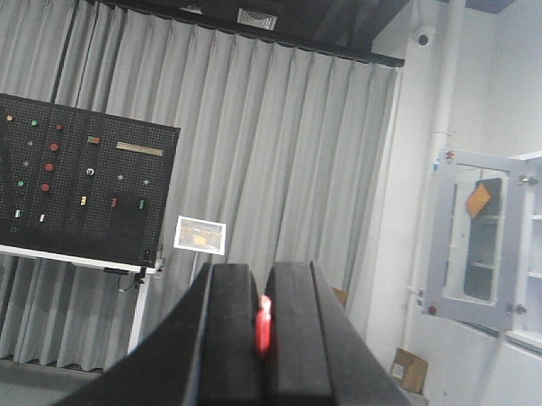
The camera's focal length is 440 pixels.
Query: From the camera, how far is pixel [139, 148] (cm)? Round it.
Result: roughly 238 cm
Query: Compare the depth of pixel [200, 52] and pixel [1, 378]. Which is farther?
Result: pixel [200, 52]
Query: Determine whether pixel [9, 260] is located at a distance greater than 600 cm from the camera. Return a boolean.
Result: false
